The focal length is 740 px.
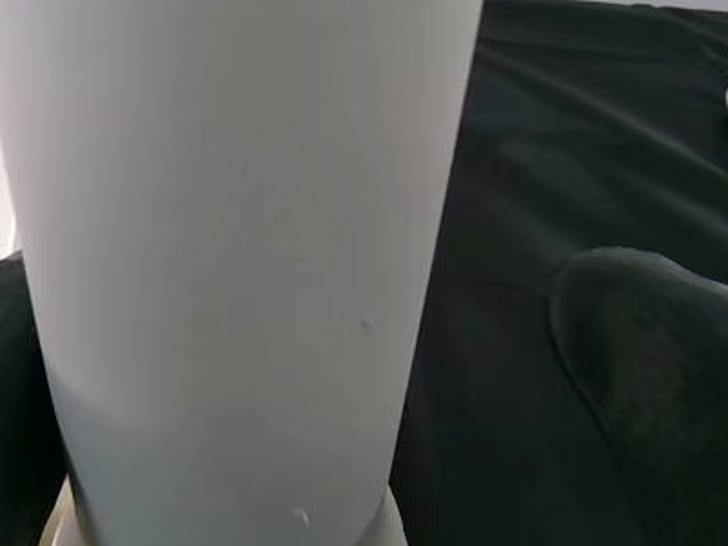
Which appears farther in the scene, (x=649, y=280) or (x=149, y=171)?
(x=649, y=280)

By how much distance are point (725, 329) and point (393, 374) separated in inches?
1.30

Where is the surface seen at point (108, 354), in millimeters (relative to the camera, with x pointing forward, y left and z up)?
(60, 21, -7)

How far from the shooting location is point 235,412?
0.200 ft

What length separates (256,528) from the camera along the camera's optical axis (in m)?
0.07

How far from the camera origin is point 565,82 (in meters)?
0.37

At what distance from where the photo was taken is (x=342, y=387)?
0.07 meters

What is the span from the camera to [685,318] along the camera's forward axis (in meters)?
0.08

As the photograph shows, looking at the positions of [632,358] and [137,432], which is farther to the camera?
[632,358]

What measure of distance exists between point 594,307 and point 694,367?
0.02 m

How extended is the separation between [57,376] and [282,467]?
0.02 m

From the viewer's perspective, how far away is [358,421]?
70 mm

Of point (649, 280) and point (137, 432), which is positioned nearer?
point (137, 432)

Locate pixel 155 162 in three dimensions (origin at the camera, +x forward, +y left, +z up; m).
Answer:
(0.052, 0.015, 0.008)

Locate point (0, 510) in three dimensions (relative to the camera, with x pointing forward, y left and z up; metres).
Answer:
(0.062, 0.031, -0.020)

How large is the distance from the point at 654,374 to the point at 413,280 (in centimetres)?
3.0

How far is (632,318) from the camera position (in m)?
0.09

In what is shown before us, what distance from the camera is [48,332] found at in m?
0.06

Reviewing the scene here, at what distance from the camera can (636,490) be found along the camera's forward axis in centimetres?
8.5

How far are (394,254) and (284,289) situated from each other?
0.01m
